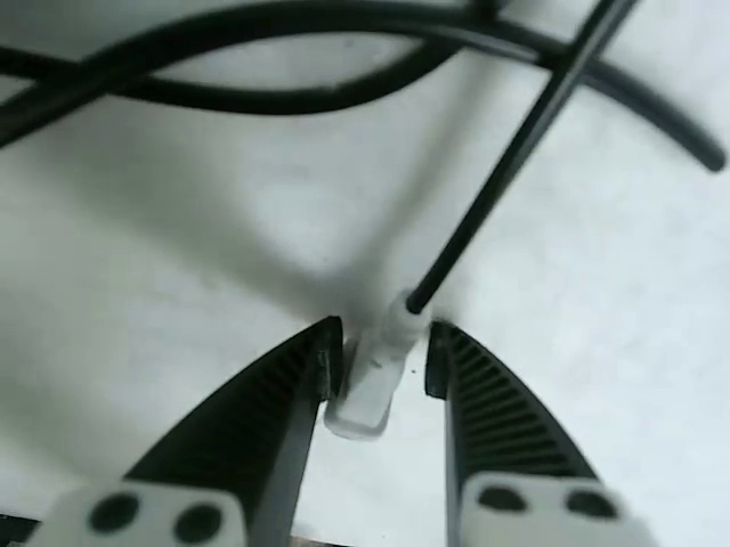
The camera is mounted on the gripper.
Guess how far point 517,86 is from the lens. It's roughly 0.078 m from the lens.
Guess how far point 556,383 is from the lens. It's roughly 0.131 m from the lens.
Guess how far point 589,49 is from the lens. It's roughly 0.071 m from the lens.
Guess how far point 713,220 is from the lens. It's roughly 0.091 m from the lens.
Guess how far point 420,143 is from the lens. It's roughly 0.086 m from the lens.
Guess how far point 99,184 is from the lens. It's roughly 0.100 m from the lens.
